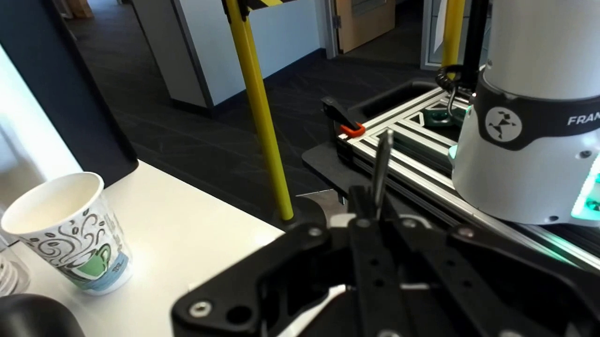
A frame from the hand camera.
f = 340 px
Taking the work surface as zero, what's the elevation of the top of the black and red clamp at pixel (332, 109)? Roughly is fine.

about 3 centimetres

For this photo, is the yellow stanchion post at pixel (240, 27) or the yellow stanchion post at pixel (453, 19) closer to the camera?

the yellow stanchion post at pixel (240, 27)

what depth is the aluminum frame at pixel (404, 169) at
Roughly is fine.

about 48 centimetres

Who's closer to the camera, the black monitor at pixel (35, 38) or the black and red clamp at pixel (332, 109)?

the black monitor

